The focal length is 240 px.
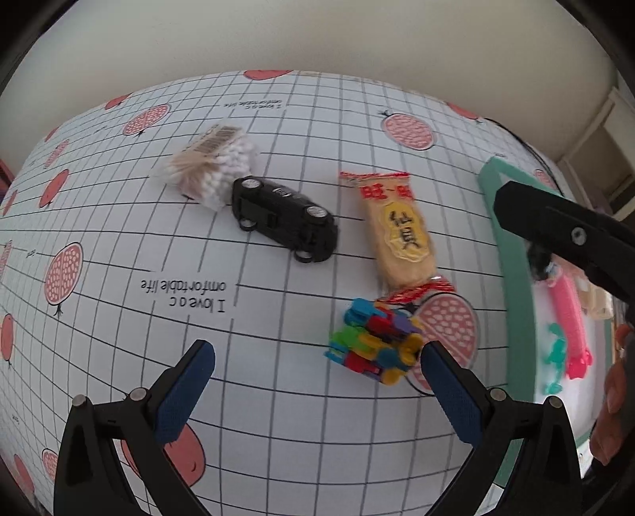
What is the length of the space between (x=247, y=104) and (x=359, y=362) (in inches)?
10.74

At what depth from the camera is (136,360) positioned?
12.0 centimetres

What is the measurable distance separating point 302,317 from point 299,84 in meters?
0.281

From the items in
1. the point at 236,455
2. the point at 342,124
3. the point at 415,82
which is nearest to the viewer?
the point at 236,455

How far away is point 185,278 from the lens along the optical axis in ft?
0.469

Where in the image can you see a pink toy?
(572, 318)

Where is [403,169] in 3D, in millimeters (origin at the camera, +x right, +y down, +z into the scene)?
(77, -92, 192)

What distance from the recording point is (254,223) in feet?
0.501

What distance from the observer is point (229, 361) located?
0.419 ft

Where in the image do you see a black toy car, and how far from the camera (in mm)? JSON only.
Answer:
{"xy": [286, 218], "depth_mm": 134}

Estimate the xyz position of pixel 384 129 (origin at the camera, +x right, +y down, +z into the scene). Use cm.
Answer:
(7.0, -14.8, 21.2)

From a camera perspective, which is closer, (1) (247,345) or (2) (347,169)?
(1) (247,345)

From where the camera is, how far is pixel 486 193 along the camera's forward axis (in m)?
0.186

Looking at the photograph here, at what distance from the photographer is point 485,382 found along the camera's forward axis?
0.130 meters

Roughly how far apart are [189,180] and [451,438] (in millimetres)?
252

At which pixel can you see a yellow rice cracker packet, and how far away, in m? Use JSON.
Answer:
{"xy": [397, 230], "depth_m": 0.136}

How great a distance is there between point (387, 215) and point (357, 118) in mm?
148

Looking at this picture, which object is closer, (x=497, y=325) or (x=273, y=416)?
(x=273, y=416)

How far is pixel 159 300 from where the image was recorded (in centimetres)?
13.6

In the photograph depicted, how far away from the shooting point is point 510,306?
0.145m
